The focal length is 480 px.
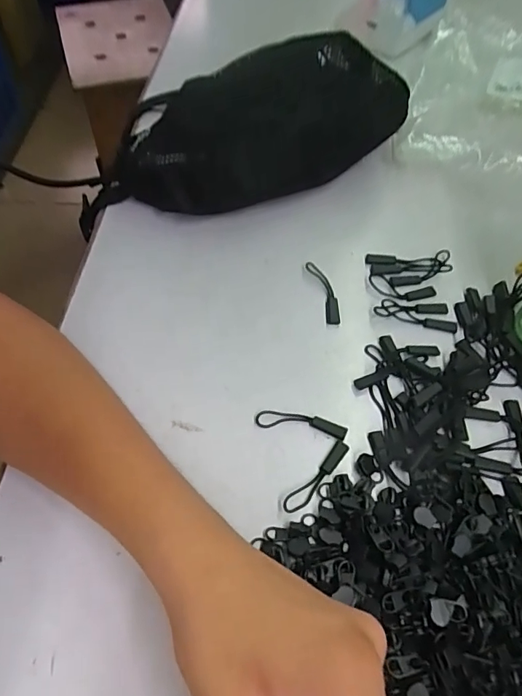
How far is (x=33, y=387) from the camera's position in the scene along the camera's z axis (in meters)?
0.234

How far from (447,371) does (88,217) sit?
335mm

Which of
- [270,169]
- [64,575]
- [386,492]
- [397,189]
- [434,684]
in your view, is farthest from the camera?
[397,189]

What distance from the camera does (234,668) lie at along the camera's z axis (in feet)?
0.527

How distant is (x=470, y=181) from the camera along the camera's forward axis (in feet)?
1.463

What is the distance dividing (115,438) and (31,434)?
0.043 meters

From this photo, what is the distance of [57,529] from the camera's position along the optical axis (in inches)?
10.61

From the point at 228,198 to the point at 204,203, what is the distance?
22 millimetres

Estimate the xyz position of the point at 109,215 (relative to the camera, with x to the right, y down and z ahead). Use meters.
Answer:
(-0.133, -0.114, 0.424)

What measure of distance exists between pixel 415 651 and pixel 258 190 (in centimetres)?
35.1

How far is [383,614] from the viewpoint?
0.248 m

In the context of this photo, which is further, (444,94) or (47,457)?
(444,94)

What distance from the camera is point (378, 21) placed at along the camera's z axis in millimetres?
597

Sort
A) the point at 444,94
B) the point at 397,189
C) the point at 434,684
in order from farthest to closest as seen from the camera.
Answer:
the point at 444,94, the point at 397,189, the point at 434,684

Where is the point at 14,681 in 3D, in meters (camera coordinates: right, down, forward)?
(-0.129, 0.174, 0.228)

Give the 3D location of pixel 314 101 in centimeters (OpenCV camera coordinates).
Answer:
(4.2, -19.6, 40.9)

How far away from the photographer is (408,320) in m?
0.381

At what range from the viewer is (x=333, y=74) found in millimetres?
419

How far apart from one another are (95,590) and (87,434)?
3.74 inches

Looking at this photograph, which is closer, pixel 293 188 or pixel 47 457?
pixel 47 457

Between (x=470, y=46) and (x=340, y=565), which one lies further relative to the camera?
(x=470, y=46)

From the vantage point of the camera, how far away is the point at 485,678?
0.746 ft

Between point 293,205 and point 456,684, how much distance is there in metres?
0.360
